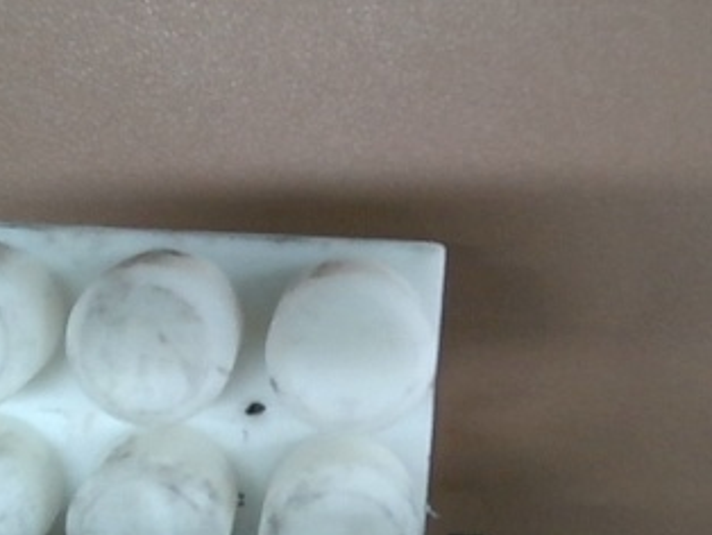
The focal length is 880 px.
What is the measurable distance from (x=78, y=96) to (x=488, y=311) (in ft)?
0.269

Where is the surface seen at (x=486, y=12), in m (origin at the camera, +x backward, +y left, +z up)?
(-0.151, -0.022, 0.044)

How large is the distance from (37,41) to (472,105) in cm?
7.6

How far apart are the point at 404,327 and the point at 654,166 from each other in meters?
0.056

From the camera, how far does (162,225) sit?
155 mm

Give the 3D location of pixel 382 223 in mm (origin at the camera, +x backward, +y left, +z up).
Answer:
(-156, -5, 8)

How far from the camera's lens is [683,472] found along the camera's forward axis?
166mm

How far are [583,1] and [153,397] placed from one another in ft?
0.322

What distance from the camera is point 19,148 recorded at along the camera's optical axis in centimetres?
15.2

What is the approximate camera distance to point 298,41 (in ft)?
0.494

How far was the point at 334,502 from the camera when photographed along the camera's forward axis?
0.138 metres

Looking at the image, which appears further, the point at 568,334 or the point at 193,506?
the point at 568,334

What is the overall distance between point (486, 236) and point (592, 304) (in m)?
0.023

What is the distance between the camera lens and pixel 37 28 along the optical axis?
14.9cm

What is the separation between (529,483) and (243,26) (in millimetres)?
98

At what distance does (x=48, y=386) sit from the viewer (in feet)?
0.490

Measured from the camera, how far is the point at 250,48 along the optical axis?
0.150m

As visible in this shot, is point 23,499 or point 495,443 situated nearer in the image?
point 23,499

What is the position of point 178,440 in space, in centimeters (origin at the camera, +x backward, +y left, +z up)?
(-14.6, 3.0, -2.9)

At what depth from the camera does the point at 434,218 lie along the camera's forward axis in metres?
0.157
